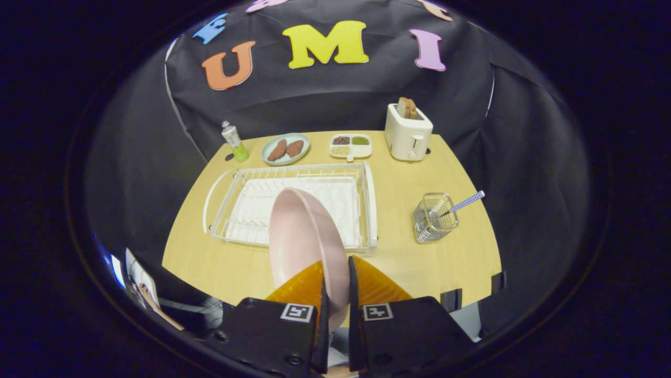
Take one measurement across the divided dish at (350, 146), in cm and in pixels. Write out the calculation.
Real span ≈ 16.4 cm
Edges: (329, 147), (371, 147)
Span in pixels = 371 - 329 = 42 px
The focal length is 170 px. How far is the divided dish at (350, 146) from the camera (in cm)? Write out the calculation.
Depth = focal length · real span / span in pixels = 170 · 16.4 / 42 = 66.4 cm
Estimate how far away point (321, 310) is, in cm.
6.9
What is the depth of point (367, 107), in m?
0.69
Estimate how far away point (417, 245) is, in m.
0.36
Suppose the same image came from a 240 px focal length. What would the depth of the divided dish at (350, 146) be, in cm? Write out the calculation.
Depth = focal length · real span / span in pixels = 240 · 16.4 / 42 = 93.7 cm
